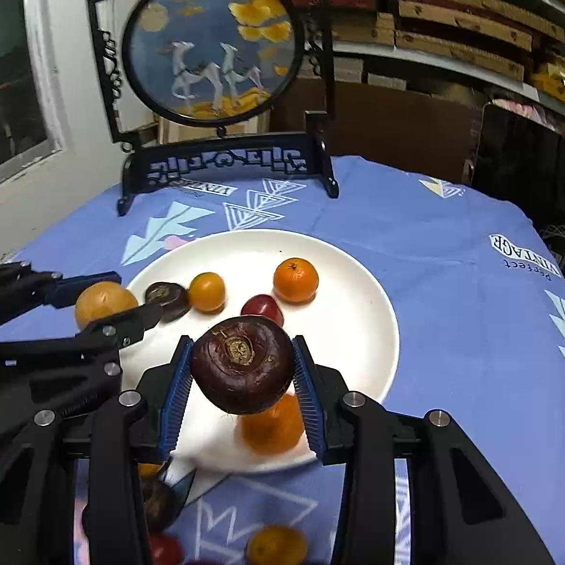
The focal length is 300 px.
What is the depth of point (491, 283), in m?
0.272
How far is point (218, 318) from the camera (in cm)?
28.1
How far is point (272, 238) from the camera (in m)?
0.334
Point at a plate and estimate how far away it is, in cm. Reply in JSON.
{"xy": [349, 326], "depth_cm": 25.6}
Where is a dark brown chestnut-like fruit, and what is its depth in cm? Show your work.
Position in the image: (242, 361)
Endpoints: (202, 392), (287, 335)
Size in pixels = sqrt((287 - 202)^2 + (392 - 335)^2) = 102 px
Actual size: about 3.9 cm
Distance from the camera = focal length * actual size / size in pixels = 300 * 3.9 / 102 = 11.5 cm
